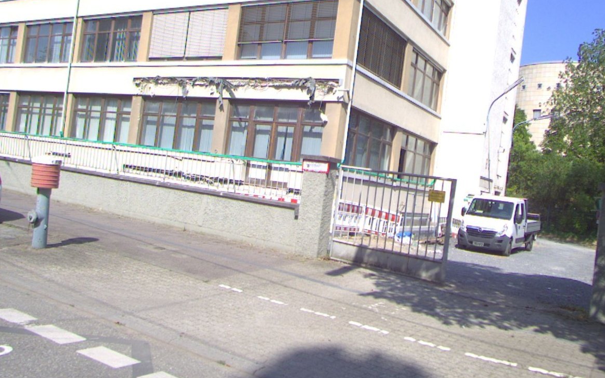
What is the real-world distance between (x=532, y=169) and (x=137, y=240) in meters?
44.3

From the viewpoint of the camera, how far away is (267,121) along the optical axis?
73.0 ft

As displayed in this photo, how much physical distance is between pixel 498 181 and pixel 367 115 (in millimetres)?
14863

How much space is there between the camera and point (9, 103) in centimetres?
3311

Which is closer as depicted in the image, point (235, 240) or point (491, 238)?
point (235, 240)

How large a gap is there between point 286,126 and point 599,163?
36.3 meters

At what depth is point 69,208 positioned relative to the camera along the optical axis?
1340cm

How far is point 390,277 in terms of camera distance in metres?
9.02

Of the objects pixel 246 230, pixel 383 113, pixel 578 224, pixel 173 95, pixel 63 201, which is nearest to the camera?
pixel 246 230

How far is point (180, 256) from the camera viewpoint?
8.75 m

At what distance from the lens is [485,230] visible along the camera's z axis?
1940 centimetres

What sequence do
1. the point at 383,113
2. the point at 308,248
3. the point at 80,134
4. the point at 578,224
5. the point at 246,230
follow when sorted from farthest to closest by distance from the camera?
the point at 578,224
the point at 80,134
the point at 383,113
the point at 246,230
the point at 308,248

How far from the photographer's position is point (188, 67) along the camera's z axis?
24.7 m

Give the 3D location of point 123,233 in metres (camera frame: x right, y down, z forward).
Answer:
(-3.55, 0.85, 10.41)

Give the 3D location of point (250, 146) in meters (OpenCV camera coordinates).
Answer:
(-2.23, -1.80, 22.66)

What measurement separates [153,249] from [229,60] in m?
15.7

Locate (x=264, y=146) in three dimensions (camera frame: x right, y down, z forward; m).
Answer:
(-1.64, -1.79, 22.65)

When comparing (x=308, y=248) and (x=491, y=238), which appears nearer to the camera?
(x=308, y=248)

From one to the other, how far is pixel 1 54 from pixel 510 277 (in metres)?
35.8

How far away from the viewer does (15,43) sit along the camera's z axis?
109 feet

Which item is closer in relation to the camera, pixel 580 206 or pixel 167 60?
pixel 167 60

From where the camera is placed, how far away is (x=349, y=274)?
896cm

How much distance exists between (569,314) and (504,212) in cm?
1409
